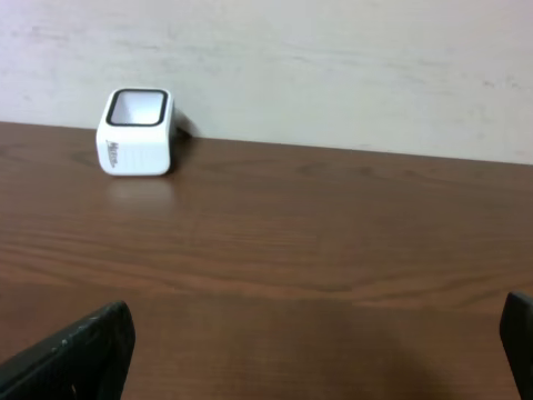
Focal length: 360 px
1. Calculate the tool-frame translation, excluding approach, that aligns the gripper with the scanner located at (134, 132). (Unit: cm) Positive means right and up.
-22.8, -4.1
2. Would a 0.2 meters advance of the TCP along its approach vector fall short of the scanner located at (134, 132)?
yes
